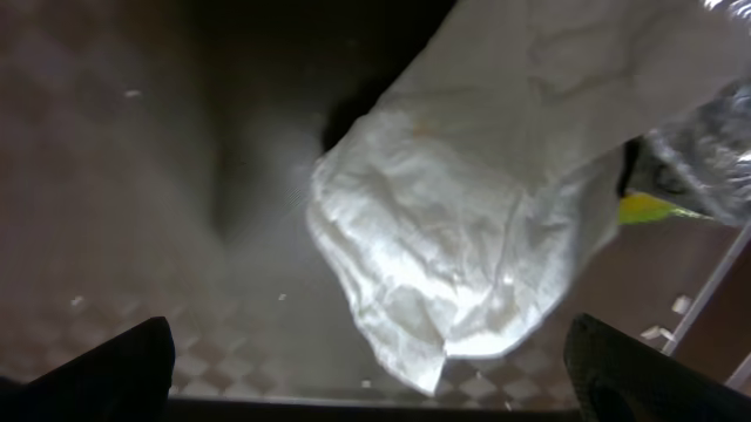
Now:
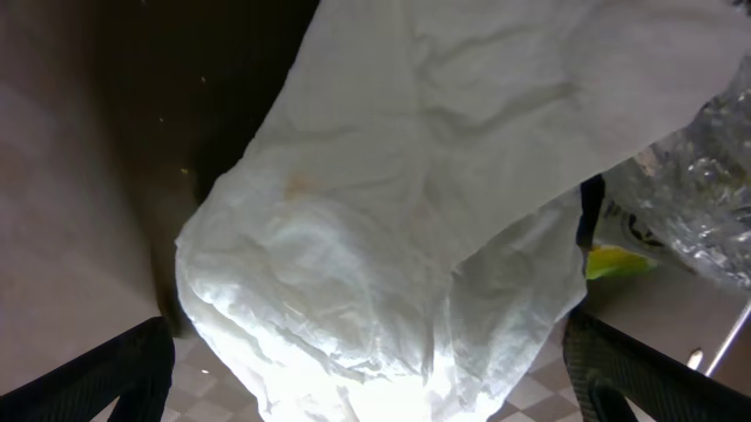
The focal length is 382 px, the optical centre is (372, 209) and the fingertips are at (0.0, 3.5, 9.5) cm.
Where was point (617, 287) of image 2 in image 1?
[640, 231]
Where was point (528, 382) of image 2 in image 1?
[564, 299]
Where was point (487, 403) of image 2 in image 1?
[534, 313]
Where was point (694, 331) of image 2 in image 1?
[685, 276]
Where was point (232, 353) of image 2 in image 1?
[342, 265]
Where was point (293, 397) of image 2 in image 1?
[383, 303]
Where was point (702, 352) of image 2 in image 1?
[685, 295]
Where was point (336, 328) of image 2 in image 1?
[438, 240]
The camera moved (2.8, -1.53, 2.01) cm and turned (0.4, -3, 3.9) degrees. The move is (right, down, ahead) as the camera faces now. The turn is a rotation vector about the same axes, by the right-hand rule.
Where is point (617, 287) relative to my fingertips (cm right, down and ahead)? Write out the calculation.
Same point in image 1: (640, 231)
Lens distortion: small
With the camera's turn undone = (640, 231) rotated by (-0.4, 3, -3.9) degrees = (672, 215)
Disparity in y = 215 − 287 = -72 px
Pixels from centre = 215 − 209 = 6 px
Depth = (focal length × move down − pixels from centre × move ahead) ÷ disparity = (382 × (-1.53) − 6 × 2.01) ÷ (-72) = (-584.46 − 12.06) ÷ (-72) = -596.52 ÷ (-72) = 8.3 cm
Right of the camera = (x − centre x) × depth ÷ focal length = (617 − 372) × 8.3 ÷ 382 = 5.3 cm
Down from the camera = (y − centre y) × depth ÷ focal length = (287 − 209) × 8.3 ÷ 382 = 1.7 cm
Offset = (right, down, depth) − fingertips = (5.3, 1.7, 8.3) − (0.0, 3.5, 9.5) = (5.3, -1.8, -1.2) cm
Between the fingers? no
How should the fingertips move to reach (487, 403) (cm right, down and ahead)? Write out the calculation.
Same point in image 1: (534, 313)
Lens distortion: small
With the camera's turn undone = (534, 313) rotated by (-0.4, 3, -3.9) degrees = (566, 306)
Disparity in y = 306 − 403 = -97 px
Pixels from centre = 306 − 209 = 97 px
Depth = (focal length × move down − pixels from centre × move ahead) ÷ disparity = (382 × (-1.53) − 97 × 2.01) ÷ (-97) = (-584.46 − 194.97) ÷ (-97) = -779.43 ÷ (-97) = 8.0 cm
Right of the camera = (x − centre x) × depth ÷ focal length = (487 − 372) × 8.0 ÷ 382 = 2.4 cm
Down from the camera = (y − centre y) × depth ÷ focal length = (403 − 209) × 8.0 ÷ 382 = 4.1 cm
Offset = (right, down, depth) − fingertips = (2.4, 4.1, 8.0) − (0.0, 3.5, 9.5) = (2.4, 0.6, -1.5) cm
Between the fingers? maybe
